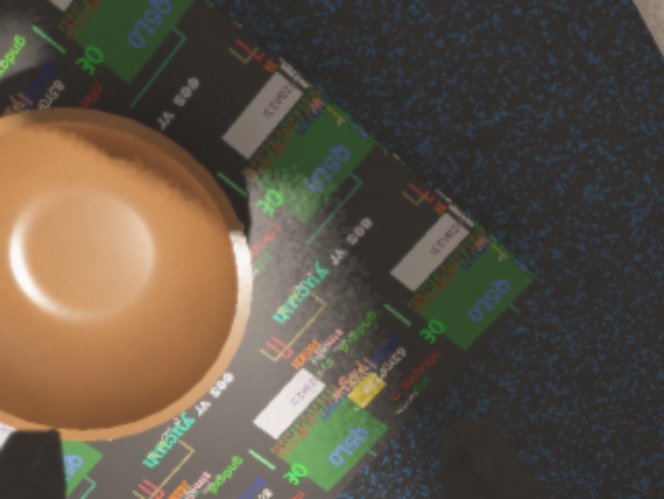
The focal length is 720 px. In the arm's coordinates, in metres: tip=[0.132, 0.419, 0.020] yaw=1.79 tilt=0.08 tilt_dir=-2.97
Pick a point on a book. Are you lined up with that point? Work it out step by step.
Book: at (75, 11)
Where the gripper would land: (247, 264)
Gap right in the picture ≈ -0.040 m
Gap up in the picture ≈ 0.056 m
Picture right, in the arm's axes = (cos(yaw), sin(yaw)) = (cos(1.79), sin(1.79)) = (-0.217, 0.976)
Picture up, in the arm's axes = (-sin(yaw), cos(yaw)) = (-0.976, -0.217)
Move = gap right × picture right + gap up × picture up = -0.040 × (-0.217, 0.976) + 0.056 × (-0.976, -0.217) = (-0.046, -0.051) m
New position = tip + move = (0.132, 0.419) + (-0.046, -0.051) = (0.086, 0.368) m
Distance to move = √((-0.046)² + (-0.051)²) = 0.069 m
Lined up (within 0.02 m)? 0.069 ≥ 0.02, so no
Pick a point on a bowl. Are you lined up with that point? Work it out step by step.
Bowl: at (73, 274)
Where the gripper would land: (247, 264)
Gap right in the picture ≈ -0.045 m
Gap up in the picture ≈ -0.009 m
Picture right, in the arm's axes = (cos(yaw), sin(yaw)) = (cos(1.79), sin(1.79)) = (-0.217, 0.976)
Picture up, in the arm's axes = (-sin(yaw), cos(yaw)) = (-0.976, -0.217)
Move = gap right × picture right + gap up × picture up = -0.045 × (-0.217, 0.976) + (-0.009) × (-0.976, -0.217) = (0.019, -0.042) m
New position = tip + move = (0.132, 0.419) + (0.019, -0.042) = (0.151, 0.377) m
Distance to move = √(0.019² + (-0.042)²) = 0.046 m
Lined up (within 0.02 m)? 0.046 ≥ 0.02, so no
